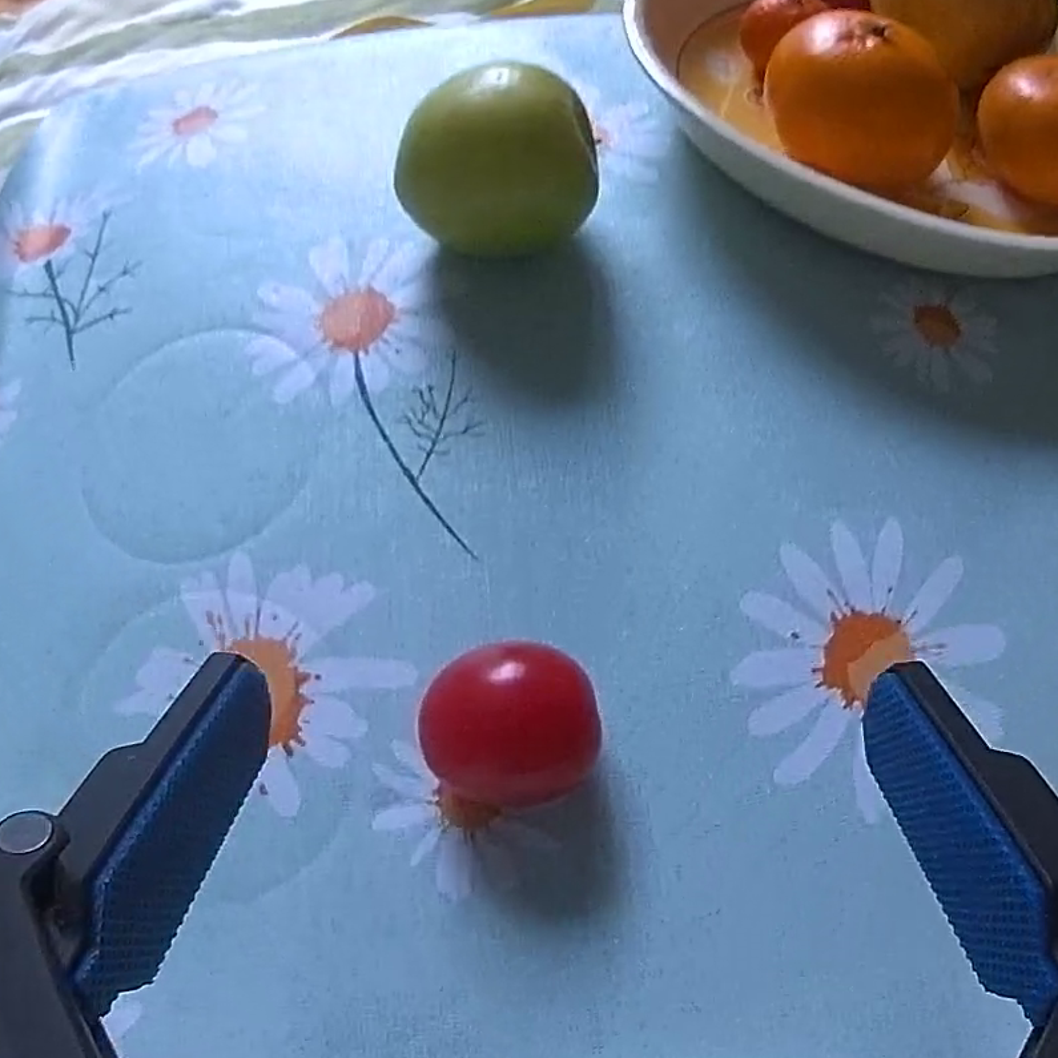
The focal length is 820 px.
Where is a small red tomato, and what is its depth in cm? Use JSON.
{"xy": [511, 721], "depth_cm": 13.6}
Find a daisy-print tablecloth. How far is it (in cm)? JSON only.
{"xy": [711, 961], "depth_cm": 13.2}
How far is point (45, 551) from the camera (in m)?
0.18
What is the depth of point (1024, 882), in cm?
6.5
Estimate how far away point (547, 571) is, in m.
0.18
